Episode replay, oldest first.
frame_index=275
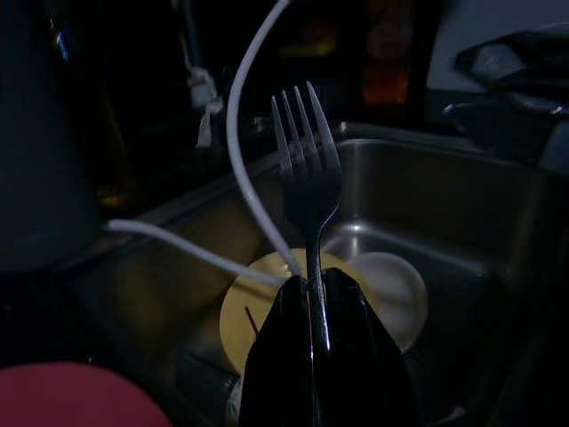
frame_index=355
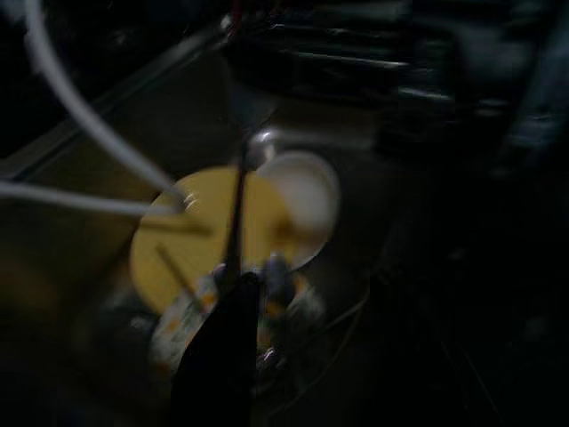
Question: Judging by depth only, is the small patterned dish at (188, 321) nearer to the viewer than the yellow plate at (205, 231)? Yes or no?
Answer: Yes.

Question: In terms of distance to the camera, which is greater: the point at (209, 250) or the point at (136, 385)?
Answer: The point at (209, 250).

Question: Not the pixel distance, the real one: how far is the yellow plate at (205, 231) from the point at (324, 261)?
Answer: About 15.5 cm.

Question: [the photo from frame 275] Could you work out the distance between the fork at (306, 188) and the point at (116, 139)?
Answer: About 32.1 cm.

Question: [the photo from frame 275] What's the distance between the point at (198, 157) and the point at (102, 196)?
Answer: About 13.2 cm.

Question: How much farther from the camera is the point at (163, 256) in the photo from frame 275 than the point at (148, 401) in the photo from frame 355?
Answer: 6.4 cm.

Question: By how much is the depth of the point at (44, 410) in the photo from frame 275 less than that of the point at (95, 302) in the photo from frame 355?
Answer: 21.7 cm.

